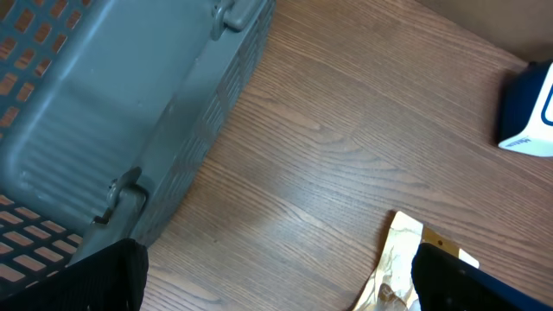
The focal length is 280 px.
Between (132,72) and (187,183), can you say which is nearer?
(187,183)

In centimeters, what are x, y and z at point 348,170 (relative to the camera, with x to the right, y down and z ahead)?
(10.5, 2.1, 41.5)

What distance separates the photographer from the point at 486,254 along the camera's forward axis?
1.367 feet

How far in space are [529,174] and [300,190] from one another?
0.360 meters

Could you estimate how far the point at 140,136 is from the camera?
15.55 inches

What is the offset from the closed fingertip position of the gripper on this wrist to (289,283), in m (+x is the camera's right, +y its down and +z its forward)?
(0.017, 0.147, 0.301)

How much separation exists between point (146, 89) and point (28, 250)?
9.22 inches

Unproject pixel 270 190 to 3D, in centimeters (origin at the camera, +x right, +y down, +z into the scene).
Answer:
(-1.0, 4.9, 40.6)

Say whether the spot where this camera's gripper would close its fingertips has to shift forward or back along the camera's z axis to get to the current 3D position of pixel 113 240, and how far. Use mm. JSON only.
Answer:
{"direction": "forward", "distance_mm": 104}

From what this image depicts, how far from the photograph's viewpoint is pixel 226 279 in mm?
392

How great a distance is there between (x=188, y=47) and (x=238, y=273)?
1.094 feet

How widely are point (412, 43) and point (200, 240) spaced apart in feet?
1.442

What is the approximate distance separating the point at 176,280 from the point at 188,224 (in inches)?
3.09

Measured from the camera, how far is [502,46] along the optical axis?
17.56 inches

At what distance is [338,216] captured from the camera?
1.341 feet

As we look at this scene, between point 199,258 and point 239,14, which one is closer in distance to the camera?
point 239,14

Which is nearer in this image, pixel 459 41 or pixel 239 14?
pixel 239 14

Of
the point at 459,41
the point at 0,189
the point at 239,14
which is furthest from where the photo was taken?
the point at 459,41

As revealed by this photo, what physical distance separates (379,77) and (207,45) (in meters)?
0.297

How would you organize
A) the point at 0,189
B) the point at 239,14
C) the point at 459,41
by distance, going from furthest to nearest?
the point at 459,41 → the point at 0,189 → the point at 239,14

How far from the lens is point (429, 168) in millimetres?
423

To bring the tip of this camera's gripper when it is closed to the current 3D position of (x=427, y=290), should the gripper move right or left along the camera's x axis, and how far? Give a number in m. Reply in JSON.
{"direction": "right", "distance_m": 0.048}

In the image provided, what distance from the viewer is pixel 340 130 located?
0.420 metres

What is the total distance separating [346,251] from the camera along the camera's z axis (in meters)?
0.405

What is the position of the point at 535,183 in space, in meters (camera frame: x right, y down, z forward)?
(0.399, 0.042, 0.431)

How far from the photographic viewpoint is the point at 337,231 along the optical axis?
407 mm

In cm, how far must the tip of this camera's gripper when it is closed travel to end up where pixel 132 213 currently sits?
15.2
